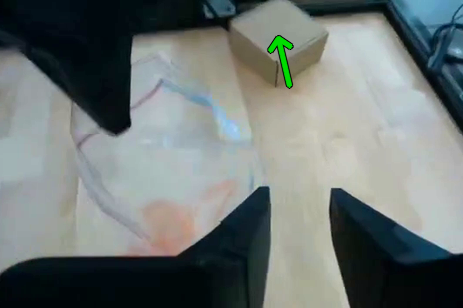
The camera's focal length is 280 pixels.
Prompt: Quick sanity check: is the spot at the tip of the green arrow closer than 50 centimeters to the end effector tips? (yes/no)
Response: Yes

